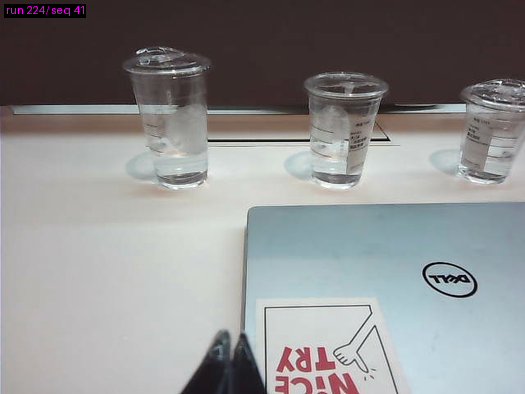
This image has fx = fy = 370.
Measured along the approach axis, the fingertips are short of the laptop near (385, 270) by eighteen centimetres.
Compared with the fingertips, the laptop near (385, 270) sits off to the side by ten centimetres right.
